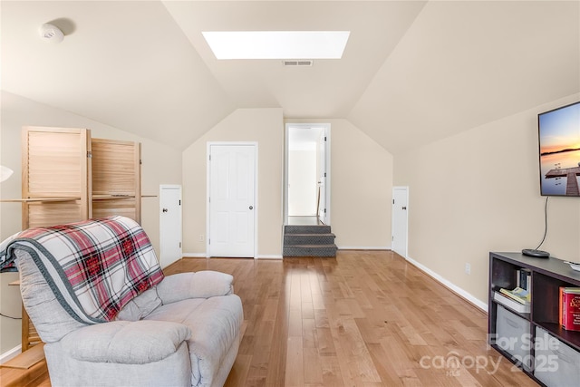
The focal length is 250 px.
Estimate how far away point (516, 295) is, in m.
1.885
